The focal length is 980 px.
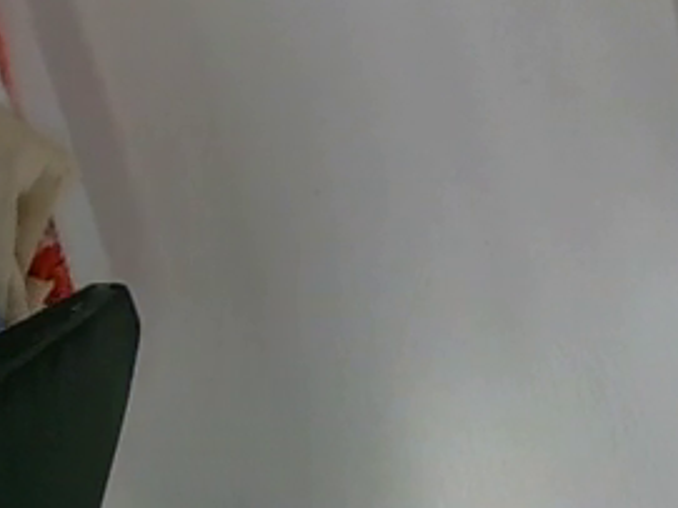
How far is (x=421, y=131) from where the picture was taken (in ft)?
1.491

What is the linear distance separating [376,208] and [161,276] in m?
0.104

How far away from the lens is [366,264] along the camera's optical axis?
0.454 metres

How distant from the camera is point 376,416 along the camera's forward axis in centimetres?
45.2

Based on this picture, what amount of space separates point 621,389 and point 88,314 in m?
0.356

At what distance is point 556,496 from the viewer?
447 mm

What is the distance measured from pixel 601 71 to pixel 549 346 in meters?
0.131

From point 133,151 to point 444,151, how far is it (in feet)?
0.476

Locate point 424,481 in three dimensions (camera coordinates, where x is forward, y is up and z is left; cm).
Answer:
(45.0, -10.3, -3.9)

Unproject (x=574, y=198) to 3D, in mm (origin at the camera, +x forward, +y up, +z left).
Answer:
(450, 26, -110)

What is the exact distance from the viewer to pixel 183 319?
0.458m

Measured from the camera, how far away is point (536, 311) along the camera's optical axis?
449 millimetres

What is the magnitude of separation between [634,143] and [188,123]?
209mm

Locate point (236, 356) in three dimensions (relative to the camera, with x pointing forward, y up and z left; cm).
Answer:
(45.6, -4.6, 4.6)

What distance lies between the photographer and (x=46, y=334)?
0.409 ft

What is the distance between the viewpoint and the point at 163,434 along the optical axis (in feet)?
1.501

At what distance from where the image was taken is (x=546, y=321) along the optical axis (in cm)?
44.9

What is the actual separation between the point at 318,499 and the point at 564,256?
0.516 feet
